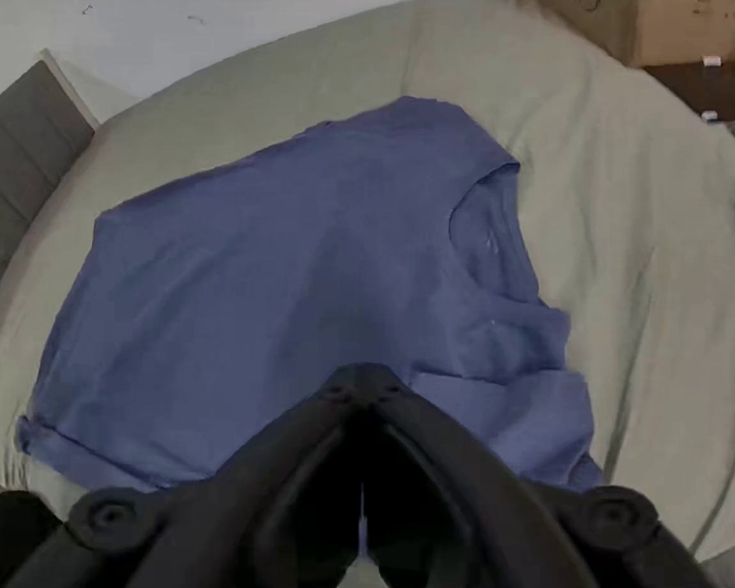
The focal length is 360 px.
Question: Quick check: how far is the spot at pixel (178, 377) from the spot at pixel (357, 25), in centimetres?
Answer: around 85.5 centimeters

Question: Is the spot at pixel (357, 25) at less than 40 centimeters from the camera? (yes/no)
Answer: no

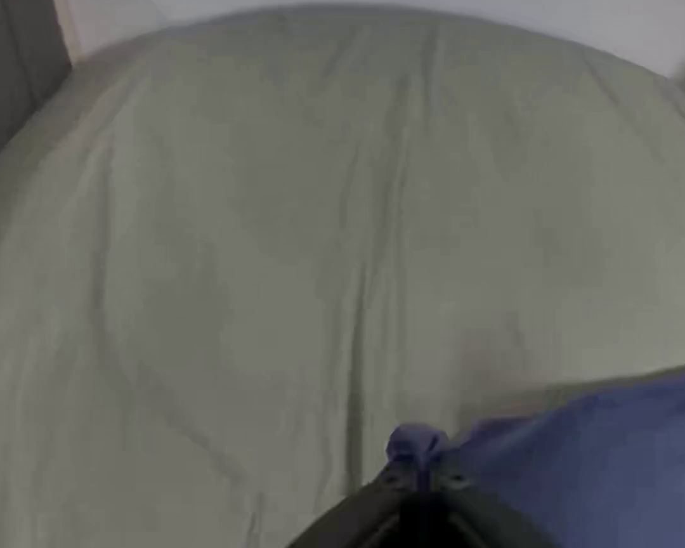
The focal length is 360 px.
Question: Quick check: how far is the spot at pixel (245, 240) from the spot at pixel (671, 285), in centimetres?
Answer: around 31.9 centimeters

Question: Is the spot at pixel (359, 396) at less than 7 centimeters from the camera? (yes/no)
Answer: no

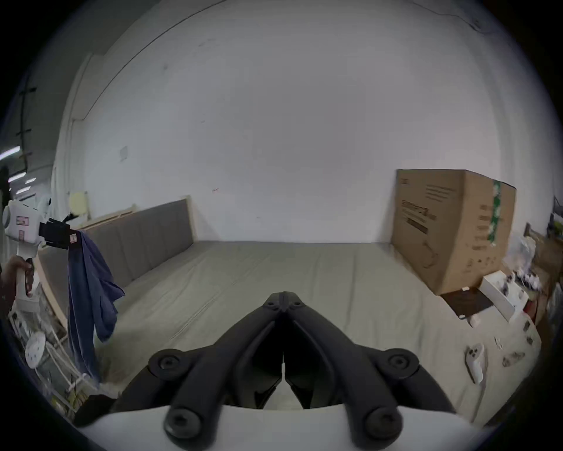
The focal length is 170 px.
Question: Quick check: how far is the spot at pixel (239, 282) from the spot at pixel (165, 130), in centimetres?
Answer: around 143.4 centimeters

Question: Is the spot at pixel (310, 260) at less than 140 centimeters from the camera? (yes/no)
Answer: yes

